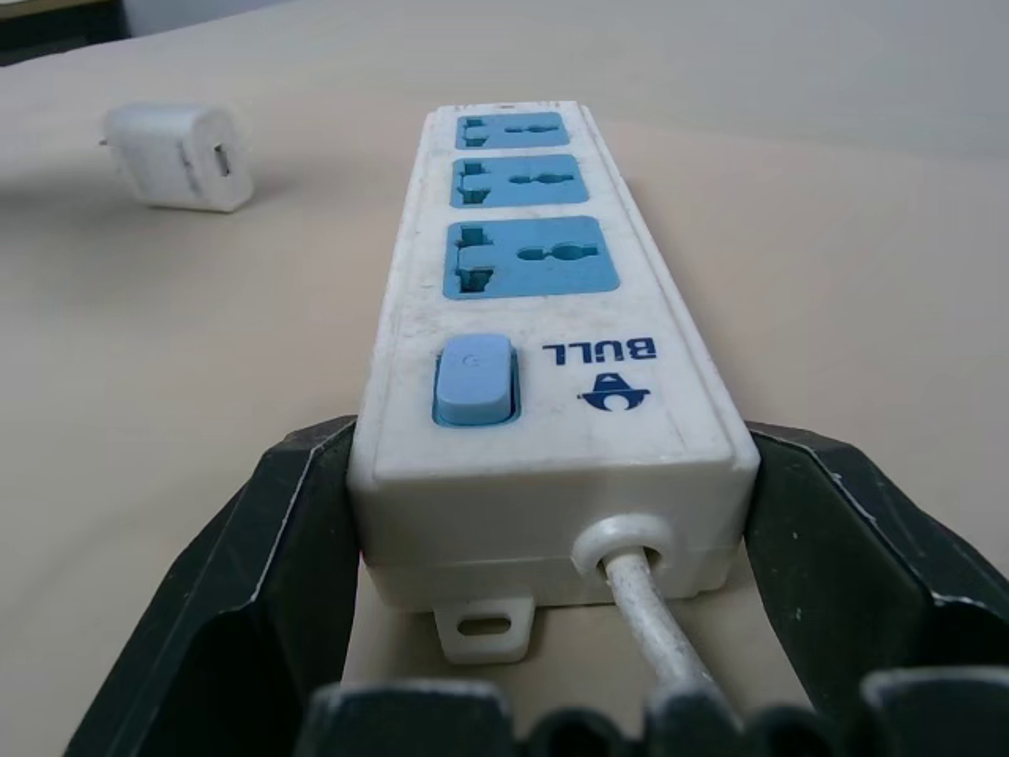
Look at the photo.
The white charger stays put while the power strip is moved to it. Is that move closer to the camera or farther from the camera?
farther
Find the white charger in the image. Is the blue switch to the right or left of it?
right
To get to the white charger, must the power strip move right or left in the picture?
left
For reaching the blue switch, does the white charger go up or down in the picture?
down
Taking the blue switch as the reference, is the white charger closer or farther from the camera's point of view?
farther
